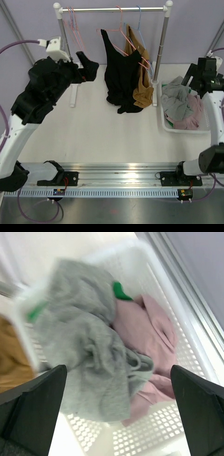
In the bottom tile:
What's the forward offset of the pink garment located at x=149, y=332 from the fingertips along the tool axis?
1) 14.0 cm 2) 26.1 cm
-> 1
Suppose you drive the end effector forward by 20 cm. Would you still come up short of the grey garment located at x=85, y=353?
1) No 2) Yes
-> 1
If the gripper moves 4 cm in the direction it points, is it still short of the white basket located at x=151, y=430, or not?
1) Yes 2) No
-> 2
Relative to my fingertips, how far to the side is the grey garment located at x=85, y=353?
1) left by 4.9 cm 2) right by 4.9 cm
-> 1
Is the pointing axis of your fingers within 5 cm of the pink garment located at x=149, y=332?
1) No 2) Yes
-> 1
